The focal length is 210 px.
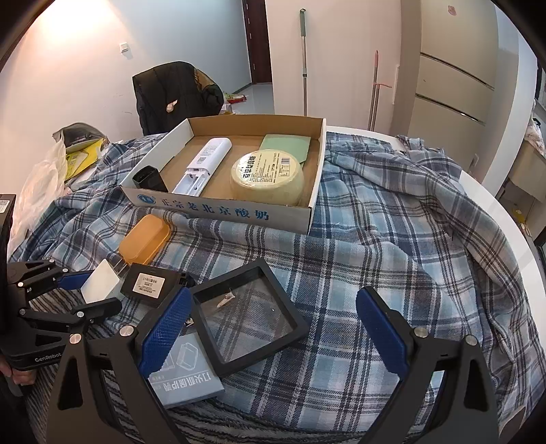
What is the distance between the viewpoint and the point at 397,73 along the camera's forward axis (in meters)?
0.959

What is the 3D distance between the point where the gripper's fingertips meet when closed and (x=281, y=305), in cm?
2.7

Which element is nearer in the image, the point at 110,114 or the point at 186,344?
the point at 186,344

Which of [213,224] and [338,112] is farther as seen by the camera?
[338,112]

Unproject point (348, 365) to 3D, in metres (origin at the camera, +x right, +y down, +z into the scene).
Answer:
(0.054, 0.098, 0.119)

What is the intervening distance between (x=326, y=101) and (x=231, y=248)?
154.8 cm

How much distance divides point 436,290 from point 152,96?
63.80 inches

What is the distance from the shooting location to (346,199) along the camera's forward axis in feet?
0.729

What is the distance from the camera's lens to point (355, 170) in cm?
25.3

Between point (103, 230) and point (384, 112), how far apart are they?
1.688 meters

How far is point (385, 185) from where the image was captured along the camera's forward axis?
233 mm

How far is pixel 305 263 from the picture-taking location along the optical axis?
0.177 m

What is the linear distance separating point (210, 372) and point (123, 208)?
0.831 feet

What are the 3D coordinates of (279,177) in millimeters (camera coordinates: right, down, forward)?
(6, -44, 179)

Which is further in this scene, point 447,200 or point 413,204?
point 413,204

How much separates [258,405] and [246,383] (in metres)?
0.019

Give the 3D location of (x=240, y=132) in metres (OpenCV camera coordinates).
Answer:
(-0.053, -0.158, 0.317)

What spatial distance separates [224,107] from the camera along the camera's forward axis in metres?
1.999

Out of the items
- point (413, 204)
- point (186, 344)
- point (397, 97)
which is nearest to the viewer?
point (186, 344)

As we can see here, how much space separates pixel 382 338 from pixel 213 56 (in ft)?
11.283

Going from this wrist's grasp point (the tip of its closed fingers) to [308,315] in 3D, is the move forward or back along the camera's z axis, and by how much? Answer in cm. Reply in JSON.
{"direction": "forward", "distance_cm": 1.9}

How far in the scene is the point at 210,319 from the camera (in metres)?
0.150

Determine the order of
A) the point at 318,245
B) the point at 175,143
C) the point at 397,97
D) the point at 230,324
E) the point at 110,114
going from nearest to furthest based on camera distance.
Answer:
the point at 230,324
the point at 318,245
the point at 175,143
the point at 397,97
the point at 110,114

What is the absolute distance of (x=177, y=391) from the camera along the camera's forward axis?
88 millimetres

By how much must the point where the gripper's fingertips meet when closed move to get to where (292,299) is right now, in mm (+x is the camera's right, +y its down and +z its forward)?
(15, 19, 30)

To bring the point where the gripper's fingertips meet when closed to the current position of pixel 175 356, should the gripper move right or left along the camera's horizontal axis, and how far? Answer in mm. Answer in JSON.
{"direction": "left", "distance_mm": 65}

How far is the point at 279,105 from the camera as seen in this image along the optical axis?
147.1 centimetres
